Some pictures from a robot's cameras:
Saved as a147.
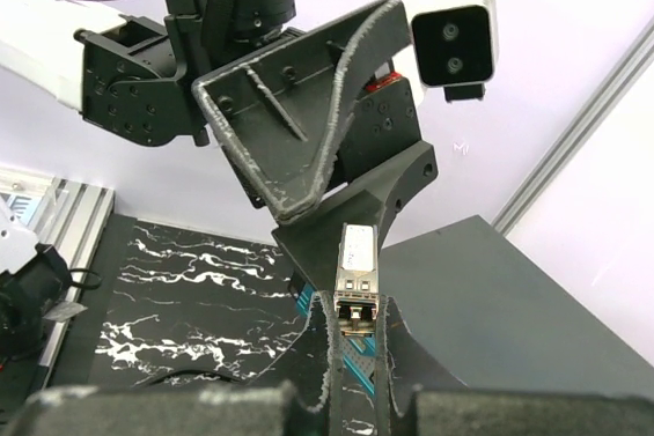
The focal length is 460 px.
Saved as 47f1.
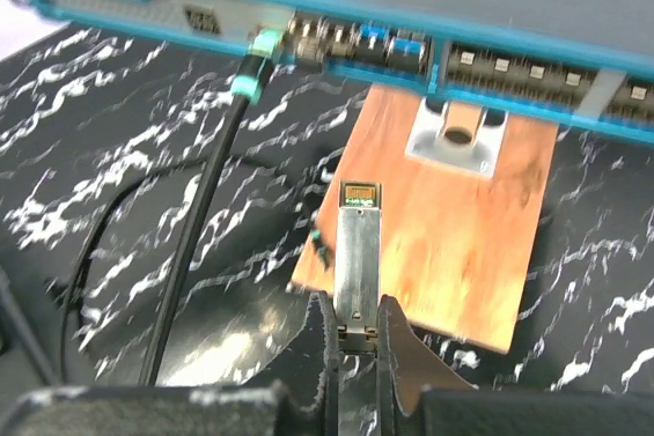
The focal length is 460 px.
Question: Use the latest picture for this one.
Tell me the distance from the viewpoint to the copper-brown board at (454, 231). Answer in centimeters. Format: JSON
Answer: {"result_cm": 46.9}

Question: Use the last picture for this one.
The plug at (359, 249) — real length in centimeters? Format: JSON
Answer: {"result_cm": 5.1}

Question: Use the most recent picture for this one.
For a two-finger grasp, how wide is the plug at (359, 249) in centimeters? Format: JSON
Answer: {"result_cm": 1.3}

